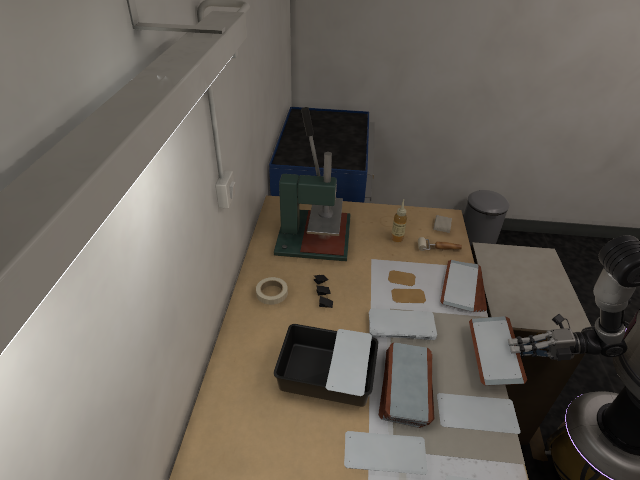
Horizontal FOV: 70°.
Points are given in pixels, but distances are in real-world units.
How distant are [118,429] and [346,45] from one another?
7.438ft

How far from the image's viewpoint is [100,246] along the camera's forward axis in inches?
29.64

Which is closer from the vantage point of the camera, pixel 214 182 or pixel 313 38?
pixel 214 182

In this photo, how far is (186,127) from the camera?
1092 mm

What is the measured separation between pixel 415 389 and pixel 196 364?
63.4 centimetres

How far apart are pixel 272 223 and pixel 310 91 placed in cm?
112.2

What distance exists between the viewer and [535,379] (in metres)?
1.701

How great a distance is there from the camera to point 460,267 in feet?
5.751

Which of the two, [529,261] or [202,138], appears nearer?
[202,138]

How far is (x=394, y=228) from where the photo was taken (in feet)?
6.050

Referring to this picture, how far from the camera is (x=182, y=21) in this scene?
40.04 inches

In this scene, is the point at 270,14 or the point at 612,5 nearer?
the point at 270,14

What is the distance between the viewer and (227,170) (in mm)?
1478

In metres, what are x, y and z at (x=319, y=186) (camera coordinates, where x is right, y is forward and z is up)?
(-0.002, 1.709, 0.201)

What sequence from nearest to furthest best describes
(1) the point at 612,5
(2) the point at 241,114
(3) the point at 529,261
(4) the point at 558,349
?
1. (4) the point at 558,349
2. (2) the point at 241,114
3. (3) the point at 529,261
4. (1) the point at 612,5

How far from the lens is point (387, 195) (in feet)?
10.251

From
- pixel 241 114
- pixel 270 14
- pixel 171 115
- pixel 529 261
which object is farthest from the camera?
pixel 270 14

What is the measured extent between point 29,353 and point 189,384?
713 mm

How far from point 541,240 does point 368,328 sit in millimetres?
2114

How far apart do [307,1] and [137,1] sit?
182.9 cm

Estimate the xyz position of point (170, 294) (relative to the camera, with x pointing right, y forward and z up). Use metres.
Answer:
(-0.352, 1.075, -0.128)

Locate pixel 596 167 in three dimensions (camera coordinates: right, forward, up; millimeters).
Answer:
(1727, 2847, 453)

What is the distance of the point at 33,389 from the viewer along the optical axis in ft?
2.015
